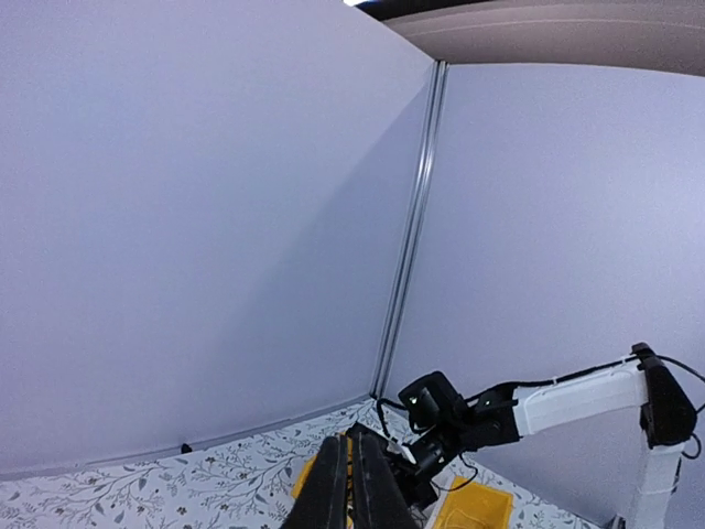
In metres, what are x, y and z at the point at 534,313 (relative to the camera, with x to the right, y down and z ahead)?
(0.402, 0.117, 0.741)

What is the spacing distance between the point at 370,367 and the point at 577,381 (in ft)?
2.21

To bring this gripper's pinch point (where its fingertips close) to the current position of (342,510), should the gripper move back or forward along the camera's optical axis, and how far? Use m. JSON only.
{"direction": "back", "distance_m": 0.030}

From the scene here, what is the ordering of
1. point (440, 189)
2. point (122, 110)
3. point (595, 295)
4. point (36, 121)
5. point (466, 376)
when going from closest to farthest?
point (36, 121)
point (122, 110)
point (595, 295)
point (466, 376)
point (440, 189)

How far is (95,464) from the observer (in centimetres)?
51.3

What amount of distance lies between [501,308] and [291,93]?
63.6 cm

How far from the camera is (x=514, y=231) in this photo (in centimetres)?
77.8

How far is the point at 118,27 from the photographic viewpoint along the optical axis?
1.352ft

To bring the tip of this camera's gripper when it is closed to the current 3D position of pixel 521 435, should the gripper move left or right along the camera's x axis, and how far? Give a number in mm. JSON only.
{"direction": "right", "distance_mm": 222}

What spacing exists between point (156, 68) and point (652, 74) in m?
0.92

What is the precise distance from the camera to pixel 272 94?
0.62 m

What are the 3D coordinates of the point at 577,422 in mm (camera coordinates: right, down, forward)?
(488, 349, 649)

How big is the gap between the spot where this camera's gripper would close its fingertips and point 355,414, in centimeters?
87.4

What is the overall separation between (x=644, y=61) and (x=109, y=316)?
4.369 feet

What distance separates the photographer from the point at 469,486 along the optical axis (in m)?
0.58

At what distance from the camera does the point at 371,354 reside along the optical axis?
3.290 feet

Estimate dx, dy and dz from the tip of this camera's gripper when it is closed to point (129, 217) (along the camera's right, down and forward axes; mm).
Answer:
(-341, -116, 419)

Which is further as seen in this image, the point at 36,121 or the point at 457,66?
the point at 457,66

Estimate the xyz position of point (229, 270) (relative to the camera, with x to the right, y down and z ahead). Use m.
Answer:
(-0.216, 0.020, 0.658)

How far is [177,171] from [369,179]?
0.43 meters

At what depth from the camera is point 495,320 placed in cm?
80.9

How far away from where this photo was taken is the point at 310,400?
883mm

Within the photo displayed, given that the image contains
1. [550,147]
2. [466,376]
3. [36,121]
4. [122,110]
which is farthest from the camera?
[466,376]

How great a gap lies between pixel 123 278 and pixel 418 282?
700 mm

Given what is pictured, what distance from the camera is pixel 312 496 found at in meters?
0.06

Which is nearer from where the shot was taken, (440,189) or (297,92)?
(297,92)

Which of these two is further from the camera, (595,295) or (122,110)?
(595,295)
